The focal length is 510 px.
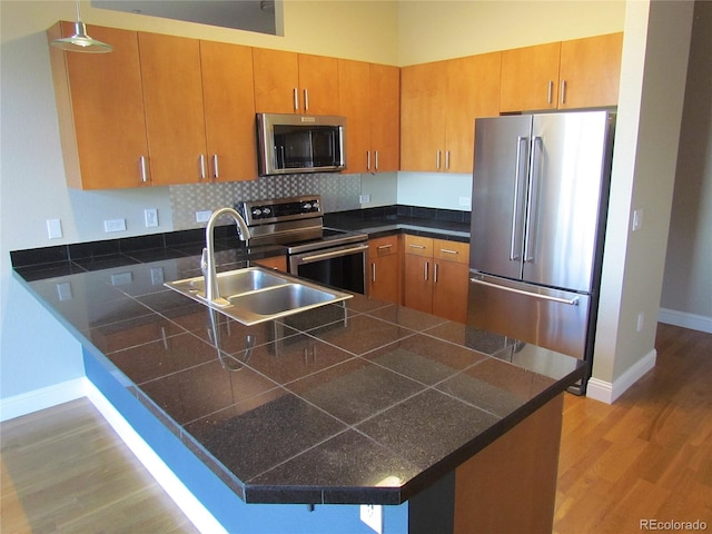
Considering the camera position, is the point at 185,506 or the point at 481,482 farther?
the point at 185,506

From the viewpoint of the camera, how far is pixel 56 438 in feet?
9.28

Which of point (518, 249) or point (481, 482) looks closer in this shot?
point (481, 482)

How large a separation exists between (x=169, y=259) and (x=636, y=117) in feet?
9.03

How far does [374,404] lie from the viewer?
4.23 ft

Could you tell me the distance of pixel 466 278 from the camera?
3.84 m

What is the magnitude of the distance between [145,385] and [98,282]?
136 centimetres

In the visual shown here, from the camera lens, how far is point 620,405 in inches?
121

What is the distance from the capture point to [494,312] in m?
3.53

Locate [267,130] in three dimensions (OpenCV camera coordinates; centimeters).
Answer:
(-59, -90, 337)

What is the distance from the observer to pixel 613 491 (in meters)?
2.33

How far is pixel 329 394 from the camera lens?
1.34 metres

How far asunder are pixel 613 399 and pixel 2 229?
12.2 ft

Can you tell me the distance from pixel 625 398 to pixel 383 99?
2.83 metres

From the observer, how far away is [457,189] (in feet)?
14.6

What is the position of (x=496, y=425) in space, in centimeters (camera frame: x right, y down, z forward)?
(33, 37, 120)

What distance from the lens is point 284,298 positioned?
2.44 m

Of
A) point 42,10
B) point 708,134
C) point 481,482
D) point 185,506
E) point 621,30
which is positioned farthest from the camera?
point 708,134

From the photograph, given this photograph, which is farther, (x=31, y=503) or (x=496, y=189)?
(x=496, y=189)

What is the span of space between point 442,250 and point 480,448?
2.86 metres

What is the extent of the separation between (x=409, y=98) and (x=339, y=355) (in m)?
3.20

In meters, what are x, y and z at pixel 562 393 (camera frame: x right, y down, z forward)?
(0.62, 0.38, 1.54)

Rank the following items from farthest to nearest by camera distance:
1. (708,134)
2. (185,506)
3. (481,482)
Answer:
(708,134) > (185,506) > (481,482)
